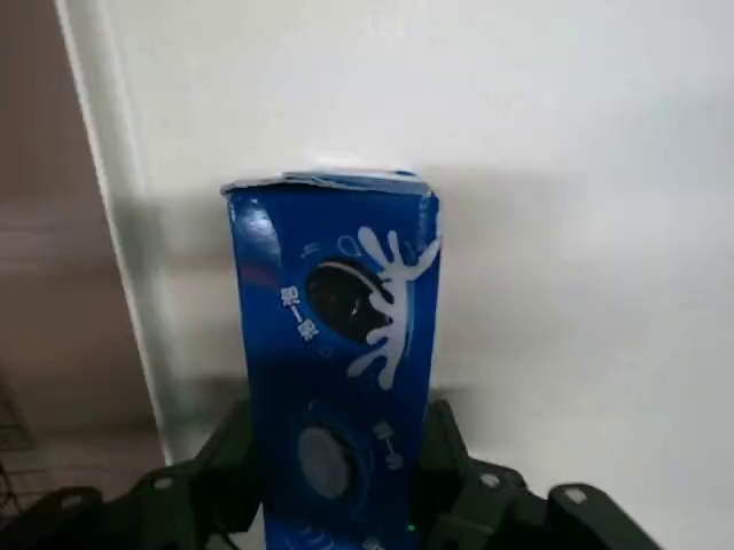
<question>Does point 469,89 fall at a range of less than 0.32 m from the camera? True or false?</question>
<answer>True.</answer>
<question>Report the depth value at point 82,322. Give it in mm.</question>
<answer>186 mm.</answer>
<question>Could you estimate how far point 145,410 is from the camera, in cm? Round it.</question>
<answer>20 cm.</answer>
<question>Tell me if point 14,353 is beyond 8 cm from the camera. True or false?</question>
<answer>True.</answer>
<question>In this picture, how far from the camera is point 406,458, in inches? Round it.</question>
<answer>4 in.</answer>
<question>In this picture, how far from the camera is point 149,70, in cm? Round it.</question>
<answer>16 cm.</answer>
